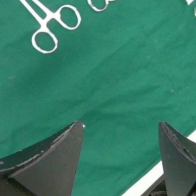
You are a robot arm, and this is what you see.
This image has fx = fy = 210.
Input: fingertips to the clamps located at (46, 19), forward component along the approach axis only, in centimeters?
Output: Looks like 16.2 cm.
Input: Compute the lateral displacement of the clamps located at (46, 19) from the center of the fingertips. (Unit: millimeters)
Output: Probably 102 mm to the left.
